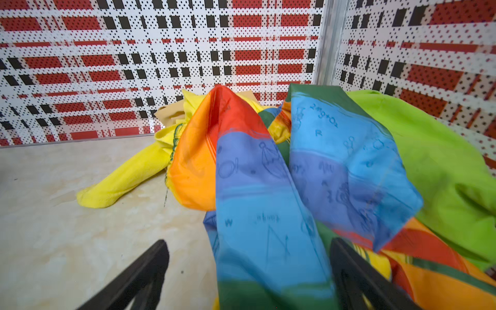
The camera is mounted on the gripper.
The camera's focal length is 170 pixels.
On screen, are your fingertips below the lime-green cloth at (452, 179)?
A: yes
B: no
A: yes
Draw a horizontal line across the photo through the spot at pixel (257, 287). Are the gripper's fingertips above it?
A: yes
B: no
A: yes
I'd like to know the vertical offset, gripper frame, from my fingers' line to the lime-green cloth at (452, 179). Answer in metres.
Up: 0.002 meters
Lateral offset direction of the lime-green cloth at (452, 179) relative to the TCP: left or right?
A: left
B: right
B: right
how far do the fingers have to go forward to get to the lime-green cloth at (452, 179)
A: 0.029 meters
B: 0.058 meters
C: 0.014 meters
B: 0.058 meters
